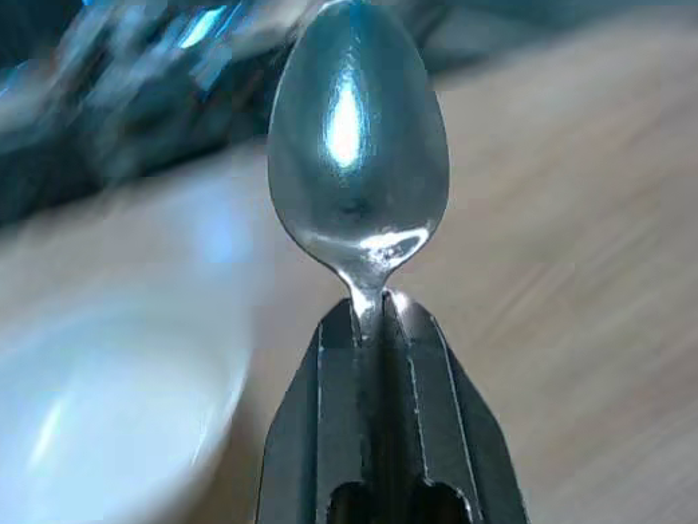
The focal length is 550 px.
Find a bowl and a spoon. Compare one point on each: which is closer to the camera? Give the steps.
Bowl: pixel (71, 442), depth ≈ 27.6 cm
Spoon: pixel (358, 154), depth ≈ 11.6 cm
Comparison: 11.6 < 27.6
Answer: spoon
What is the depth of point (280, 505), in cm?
6.6
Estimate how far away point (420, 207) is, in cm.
11.9
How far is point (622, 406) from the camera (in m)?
0.245
